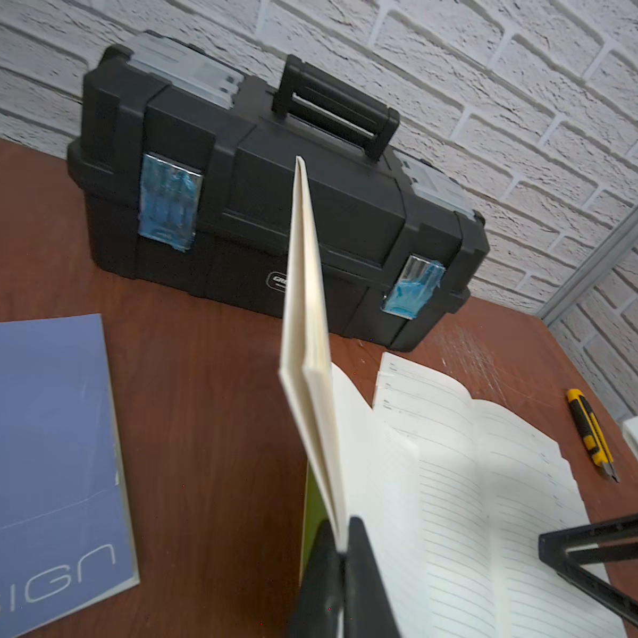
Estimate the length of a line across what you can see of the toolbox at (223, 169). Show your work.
Actual size ~ 38.2 cm
Edges: (80, 131), (486, 241)
Apparent size = sqrt((486 - 80)**2 + (241 - 131)**2) = 421 px
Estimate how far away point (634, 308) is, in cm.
68.8
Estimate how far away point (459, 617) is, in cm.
27.9
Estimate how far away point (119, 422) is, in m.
0.279
